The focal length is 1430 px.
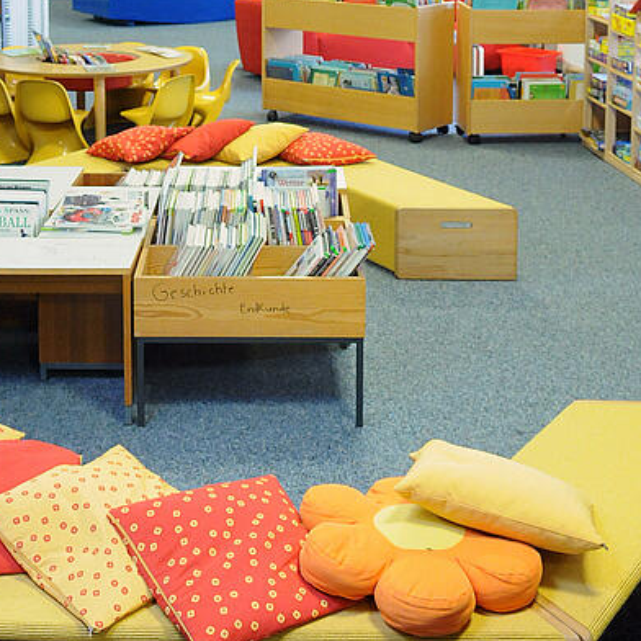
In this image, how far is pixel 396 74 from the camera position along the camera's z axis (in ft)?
28.8

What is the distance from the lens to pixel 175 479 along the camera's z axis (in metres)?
3.84

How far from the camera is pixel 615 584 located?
2730mm

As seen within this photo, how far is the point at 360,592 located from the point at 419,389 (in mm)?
1981

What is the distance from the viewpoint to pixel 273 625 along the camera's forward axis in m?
2.53

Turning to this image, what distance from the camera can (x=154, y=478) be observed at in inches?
121

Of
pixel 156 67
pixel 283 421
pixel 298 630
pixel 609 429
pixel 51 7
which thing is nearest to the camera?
pixel 298 630

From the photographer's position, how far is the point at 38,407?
14.2 ft

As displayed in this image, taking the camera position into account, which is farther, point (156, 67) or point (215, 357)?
point (156, 67)

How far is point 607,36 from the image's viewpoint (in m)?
8.28

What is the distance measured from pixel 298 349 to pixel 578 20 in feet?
14.5

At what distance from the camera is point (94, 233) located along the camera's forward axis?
459 cm

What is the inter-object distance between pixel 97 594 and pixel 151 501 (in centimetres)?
25

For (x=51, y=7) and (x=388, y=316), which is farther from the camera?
(x=51, y=7)

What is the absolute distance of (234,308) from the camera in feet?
13.7

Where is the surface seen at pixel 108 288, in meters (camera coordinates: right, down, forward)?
(-0.65, -0.10, 4.37)

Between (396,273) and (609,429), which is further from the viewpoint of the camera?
(396,273)

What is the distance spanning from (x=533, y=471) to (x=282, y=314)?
4.82ft

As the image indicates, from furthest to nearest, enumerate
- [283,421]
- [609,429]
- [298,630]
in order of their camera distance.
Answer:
1. [283,421]
2. [609,429]
3. [298,630]

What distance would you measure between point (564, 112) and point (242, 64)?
3.42 meters

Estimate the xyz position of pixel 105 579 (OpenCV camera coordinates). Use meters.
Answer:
(-0.40, 0.48, 2.64)

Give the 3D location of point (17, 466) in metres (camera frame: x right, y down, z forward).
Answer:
(-0.63, 0.30, 2.95)

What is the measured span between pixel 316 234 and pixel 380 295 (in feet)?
3.46
